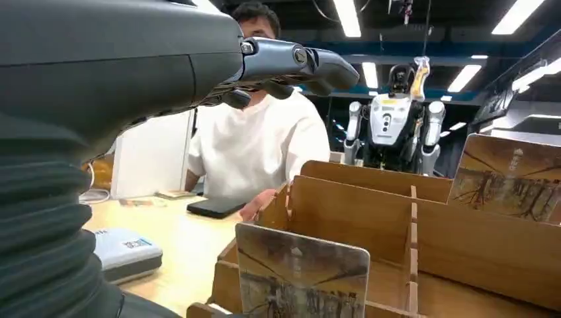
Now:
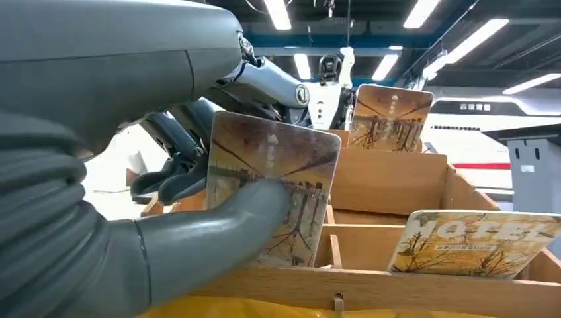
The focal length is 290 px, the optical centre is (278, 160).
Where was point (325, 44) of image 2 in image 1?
[397, 52]
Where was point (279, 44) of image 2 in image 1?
[347, 52]
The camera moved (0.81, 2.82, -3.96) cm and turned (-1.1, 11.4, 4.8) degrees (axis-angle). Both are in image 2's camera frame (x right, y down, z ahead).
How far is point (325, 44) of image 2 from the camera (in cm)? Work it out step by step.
Match in image 1: (397, 52)
Lens distortion: small
With the camera's turn undone = (397, 52) rotated by (1.1, -11.4, -4.8) degrees = (326, 45)
Shift in x = 326 - 325 = 1 px, too small to triangulate
Estimated depth ≈ 425.2 cm
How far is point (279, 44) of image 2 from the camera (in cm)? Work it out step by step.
Match in image 1: (347, 52)
Lens distortion: small
With the camera's turn undone = (347, 52) rotated by (1.1, -11.4, -4.8) degrees = (279, 45)
Shift in y = 45 - 44 = 1 px, too small to triangulate
Estimated depth ≈ 430.5 cm
